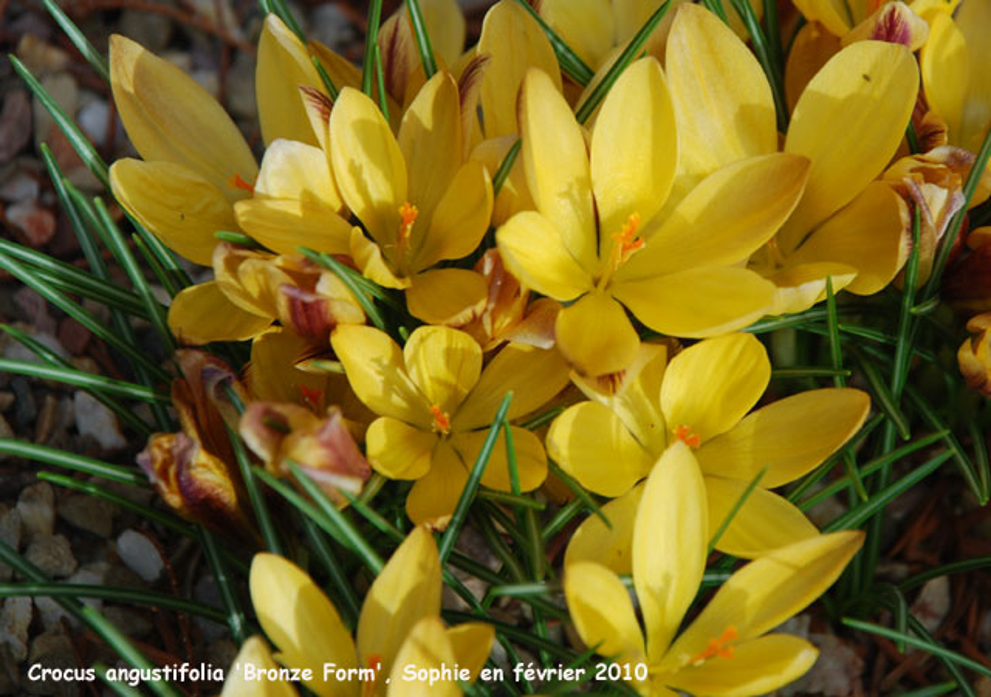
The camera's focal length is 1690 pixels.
Prompt: distance from the flower center @ <623, 248> to the crocus petal @ <669, 545> (cm)? Number only.
Response: 4.1

Prompt: From the camera's point of view, is the narrow green leaf @ <473, 480> more than 35 cm away?
Response: no

Prompt: nearer the camera? the small pebble @ <98, 423> or the crocus petal @ <669, 545>
Response: crocus petal

Prompt: Now find how far the small pebble @ <98, 423> is from the narrow green leaf @ <473, 480>. I need it in cm. Number only.
Response: 9.1

